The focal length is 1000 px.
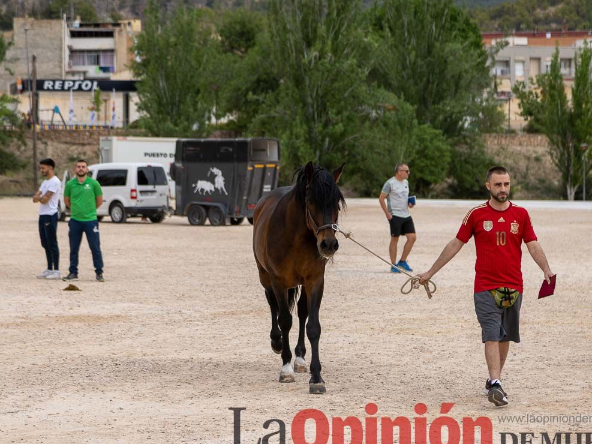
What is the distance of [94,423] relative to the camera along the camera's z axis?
6972mm

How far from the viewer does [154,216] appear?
3542 centimetres

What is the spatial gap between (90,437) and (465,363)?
12.9ft

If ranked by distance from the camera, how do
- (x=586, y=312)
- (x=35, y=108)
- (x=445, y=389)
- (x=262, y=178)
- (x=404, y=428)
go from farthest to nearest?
1. (x=35, y=108)
2. (x=262, y=178)
3. (x=586, y=312)
4. (x=445, y=389)
5. (x=404, y=428)

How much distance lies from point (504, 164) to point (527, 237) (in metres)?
63.2

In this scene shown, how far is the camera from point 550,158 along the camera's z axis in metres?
63.0

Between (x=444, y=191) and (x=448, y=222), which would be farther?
(x=444, y=191)

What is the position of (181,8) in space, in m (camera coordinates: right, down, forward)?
(-7.53, -14.05, 65.82)

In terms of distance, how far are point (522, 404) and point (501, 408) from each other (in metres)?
0.25

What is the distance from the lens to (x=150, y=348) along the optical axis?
10.2m

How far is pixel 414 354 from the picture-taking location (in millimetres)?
9736

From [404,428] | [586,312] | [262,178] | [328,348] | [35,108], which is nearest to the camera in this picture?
[404,428]

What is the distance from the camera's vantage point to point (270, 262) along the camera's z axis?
28.8 ft

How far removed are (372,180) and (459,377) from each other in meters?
50.6

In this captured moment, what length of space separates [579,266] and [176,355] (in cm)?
1123

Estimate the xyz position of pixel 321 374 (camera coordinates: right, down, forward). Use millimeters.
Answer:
(226, 1337, 8771)

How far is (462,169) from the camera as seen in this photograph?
204 feet

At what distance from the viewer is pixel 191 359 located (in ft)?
31.4

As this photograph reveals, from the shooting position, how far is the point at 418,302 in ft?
45.4

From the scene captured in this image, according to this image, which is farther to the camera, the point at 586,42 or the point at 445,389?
the point at 586,42

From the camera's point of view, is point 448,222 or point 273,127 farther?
point 273,127

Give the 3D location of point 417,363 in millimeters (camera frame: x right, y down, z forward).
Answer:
(1118, 1303, 9204)

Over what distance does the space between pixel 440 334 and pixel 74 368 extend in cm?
404
